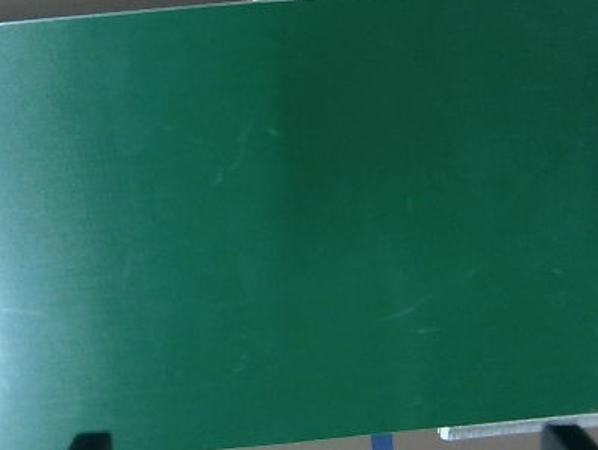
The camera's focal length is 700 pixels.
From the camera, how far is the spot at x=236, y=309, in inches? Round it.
9

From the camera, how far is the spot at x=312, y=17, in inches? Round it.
8

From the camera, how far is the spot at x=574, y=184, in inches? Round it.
9

